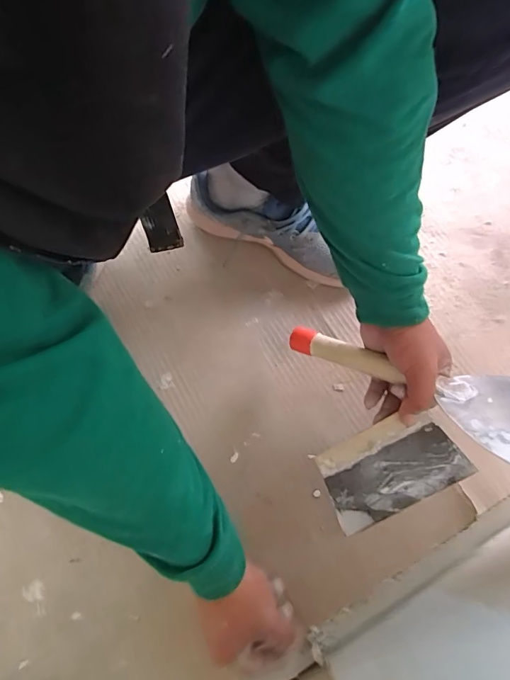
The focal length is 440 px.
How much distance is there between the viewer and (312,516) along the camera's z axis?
0.493 m

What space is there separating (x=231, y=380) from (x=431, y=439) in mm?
242

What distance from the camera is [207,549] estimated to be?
346 millimetres

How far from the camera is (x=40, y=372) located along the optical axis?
9.20 inches

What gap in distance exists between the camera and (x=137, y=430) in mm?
285

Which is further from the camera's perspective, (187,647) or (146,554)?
(187,647)

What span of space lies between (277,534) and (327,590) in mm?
74

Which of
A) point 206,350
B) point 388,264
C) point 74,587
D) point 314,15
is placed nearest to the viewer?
point 314,15

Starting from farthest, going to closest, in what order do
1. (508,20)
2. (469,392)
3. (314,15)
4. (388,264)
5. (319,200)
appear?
(469,392)
(388,264)
(319,200)
(508,20)
(314,15)

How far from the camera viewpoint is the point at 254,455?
0.521 metres

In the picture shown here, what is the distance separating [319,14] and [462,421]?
1.032ft

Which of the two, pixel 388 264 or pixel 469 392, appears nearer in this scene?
pixel 388 264

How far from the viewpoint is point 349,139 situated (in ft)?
0.885

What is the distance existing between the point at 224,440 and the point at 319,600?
19.5cm

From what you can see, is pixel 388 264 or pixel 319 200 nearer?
pixel 319 200

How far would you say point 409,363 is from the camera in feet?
1.356

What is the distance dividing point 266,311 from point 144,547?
13.27 inches

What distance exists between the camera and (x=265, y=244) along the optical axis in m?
0.584

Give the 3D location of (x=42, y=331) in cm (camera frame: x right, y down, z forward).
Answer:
(-11.0, -0.5, 23.0)

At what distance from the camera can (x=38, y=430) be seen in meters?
0.240

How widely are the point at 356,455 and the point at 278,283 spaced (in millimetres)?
252

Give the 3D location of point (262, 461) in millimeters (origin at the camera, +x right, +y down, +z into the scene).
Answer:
(9, 142, 518)

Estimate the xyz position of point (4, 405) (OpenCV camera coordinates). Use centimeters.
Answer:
(-12.8, 3.3, 22.6)
